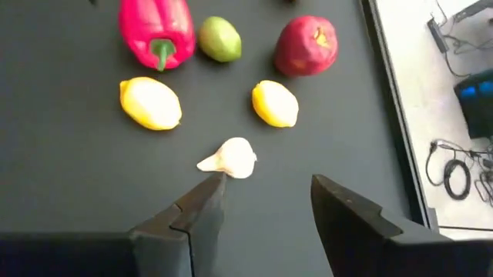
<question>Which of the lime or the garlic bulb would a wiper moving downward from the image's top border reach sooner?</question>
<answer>the lime</answer>
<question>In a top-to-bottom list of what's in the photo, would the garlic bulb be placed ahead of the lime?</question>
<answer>no</answer>
